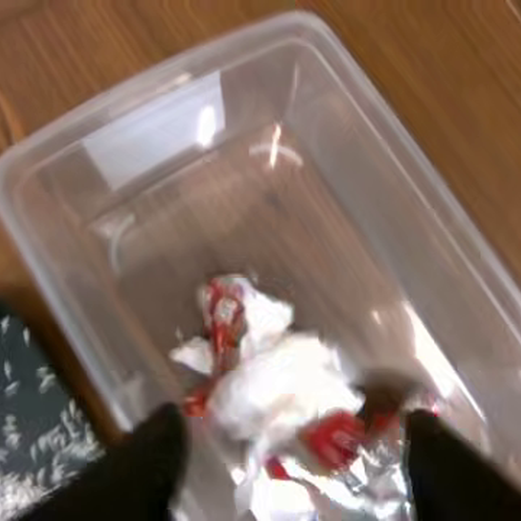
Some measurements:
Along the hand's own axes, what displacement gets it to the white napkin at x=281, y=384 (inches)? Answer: left 0.3, down 4.0, forward 5.1
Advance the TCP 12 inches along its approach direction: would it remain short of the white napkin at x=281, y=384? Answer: No
